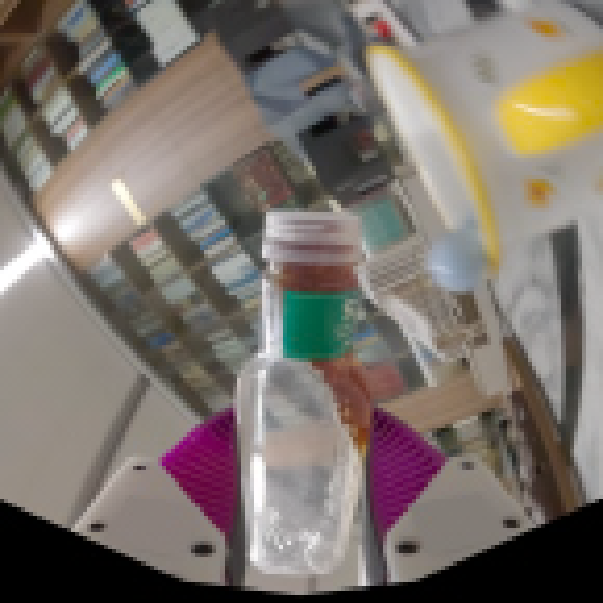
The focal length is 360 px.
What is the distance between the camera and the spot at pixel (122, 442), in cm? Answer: 256.9 cm
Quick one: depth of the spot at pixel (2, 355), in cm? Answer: 188.9 cm
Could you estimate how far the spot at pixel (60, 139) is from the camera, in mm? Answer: 1987 mm
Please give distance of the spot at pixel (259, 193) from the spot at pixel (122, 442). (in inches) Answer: 88.5 in
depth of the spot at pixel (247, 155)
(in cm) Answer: 199.8 cm
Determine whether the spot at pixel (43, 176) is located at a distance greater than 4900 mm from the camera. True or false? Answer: False
